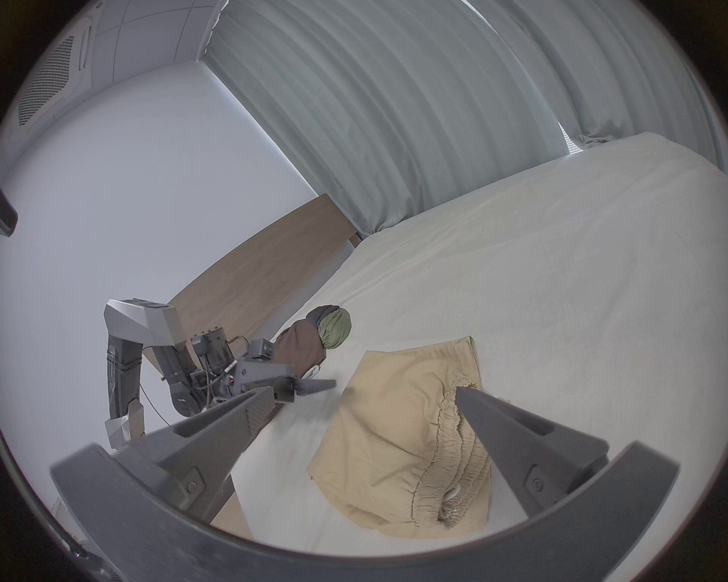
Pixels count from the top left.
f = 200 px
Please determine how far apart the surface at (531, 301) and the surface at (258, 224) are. 131.0 cm
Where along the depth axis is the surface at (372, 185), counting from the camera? 120.1 cm
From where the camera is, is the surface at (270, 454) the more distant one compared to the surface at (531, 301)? yes
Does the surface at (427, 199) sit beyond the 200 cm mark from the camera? no
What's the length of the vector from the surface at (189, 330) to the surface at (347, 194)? 128.1 cm
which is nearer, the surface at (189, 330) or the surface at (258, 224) the surface at (189, 330)
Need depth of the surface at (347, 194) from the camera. 133.6 cm
